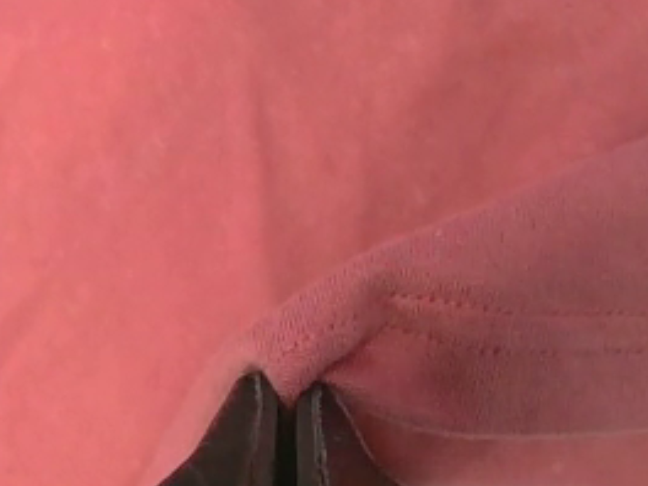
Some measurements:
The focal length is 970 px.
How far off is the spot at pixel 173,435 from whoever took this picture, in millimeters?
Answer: The spot at pixel 173,435 sits about 289 mm away.
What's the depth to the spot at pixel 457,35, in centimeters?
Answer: It's about 25.9 cm away.
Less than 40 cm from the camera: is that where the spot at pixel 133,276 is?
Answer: yes
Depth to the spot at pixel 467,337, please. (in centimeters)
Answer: It's 17.0 cm away.
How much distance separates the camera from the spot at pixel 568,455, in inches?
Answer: I'd say 7.6 in.
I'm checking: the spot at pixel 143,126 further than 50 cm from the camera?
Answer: no
